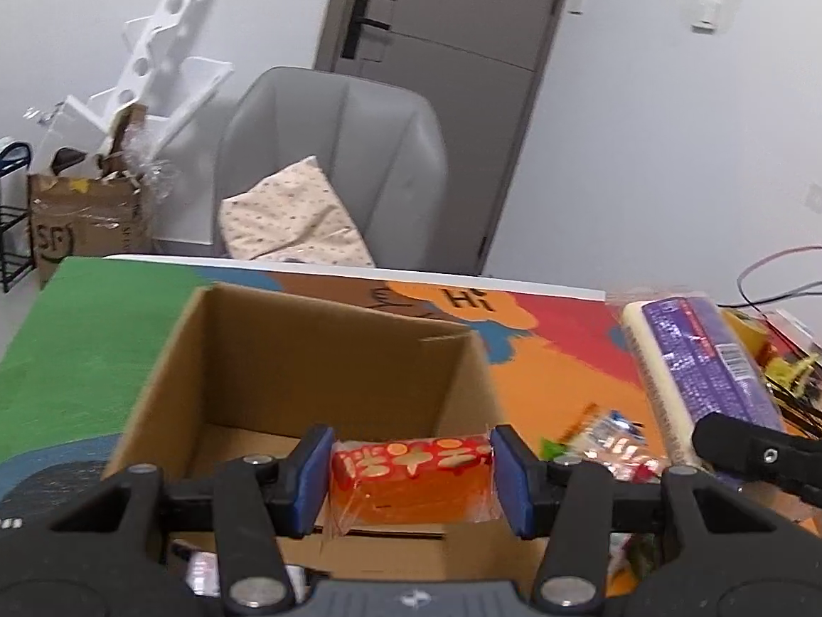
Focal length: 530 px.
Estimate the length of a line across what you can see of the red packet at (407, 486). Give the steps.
Actual size ≈ 2.4 cm
Edges: (403, 439), (412, 526)
Apparent size = sqrt((412 - 403)^2 + (526 - 439)^2) = 87 px
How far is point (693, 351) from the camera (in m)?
0.202
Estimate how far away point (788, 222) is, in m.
0.933
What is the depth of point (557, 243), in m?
1.818
